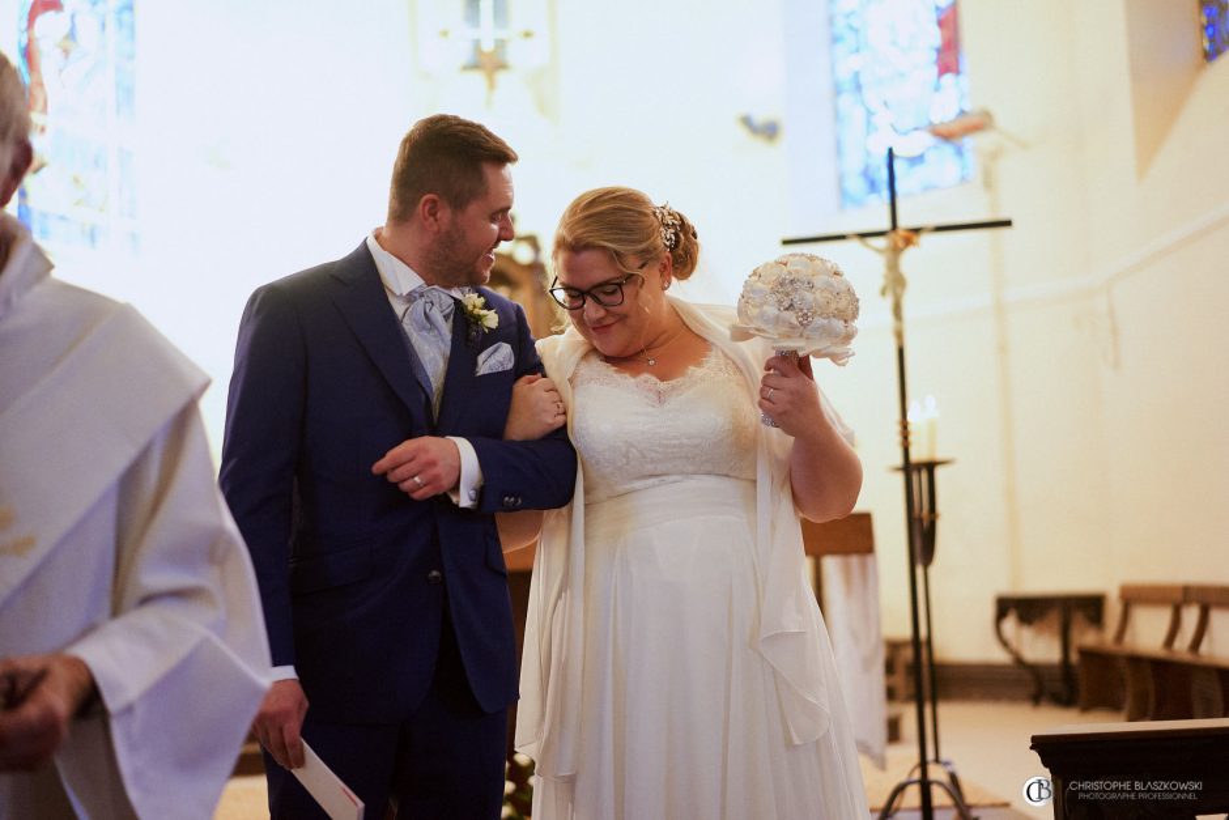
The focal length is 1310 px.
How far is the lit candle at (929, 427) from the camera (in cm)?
540.2
